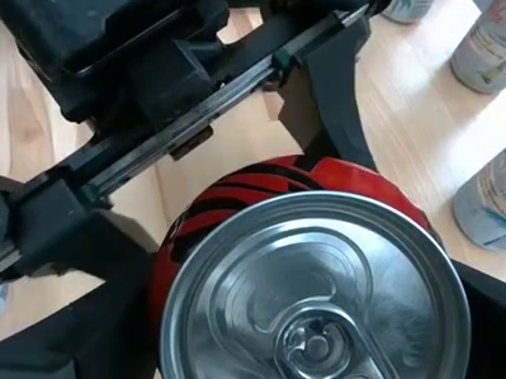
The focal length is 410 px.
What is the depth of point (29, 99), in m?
0.45
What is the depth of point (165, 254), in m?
0.09
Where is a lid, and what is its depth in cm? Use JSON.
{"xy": [316, 331], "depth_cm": 7.5}
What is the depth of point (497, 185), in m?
0.25
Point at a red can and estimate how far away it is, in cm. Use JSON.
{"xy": [291, 174], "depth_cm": 8.6}
